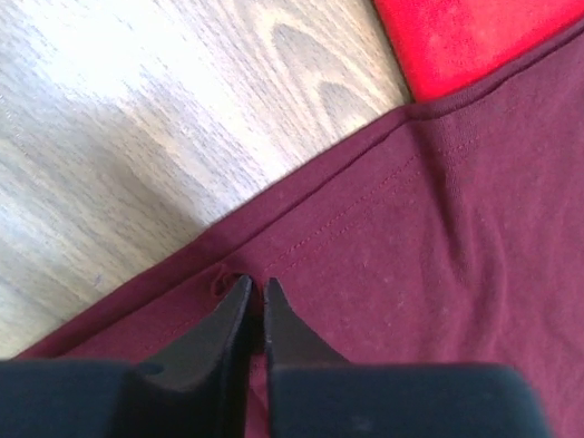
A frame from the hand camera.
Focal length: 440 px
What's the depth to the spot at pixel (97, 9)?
In this image, the depth of the spot at pixel (97, 9) is roughly 5.2 inches.
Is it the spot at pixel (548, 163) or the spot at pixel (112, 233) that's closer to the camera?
Of the two, the spot at pixel (548, 163) and the spot at pixel (112, 233), the one nearest the camera is the spot at pixel (112, 233).
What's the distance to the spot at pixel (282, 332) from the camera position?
The range from the camera to the spot at pixel (282, 332) is 3.7 inches.
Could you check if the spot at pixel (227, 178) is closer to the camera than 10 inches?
Yes.
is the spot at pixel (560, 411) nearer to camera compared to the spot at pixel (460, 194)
No.
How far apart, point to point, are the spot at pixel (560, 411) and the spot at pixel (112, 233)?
The distance separating the spot at pixel (560, 411) and the spot at pixel (112, 233) is roughly 10.1 inches.
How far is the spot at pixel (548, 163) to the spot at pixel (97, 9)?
As the crow flies, the spot at pixel (548, 163) to the spot at pixel (97, 9) is 7.8 inches.
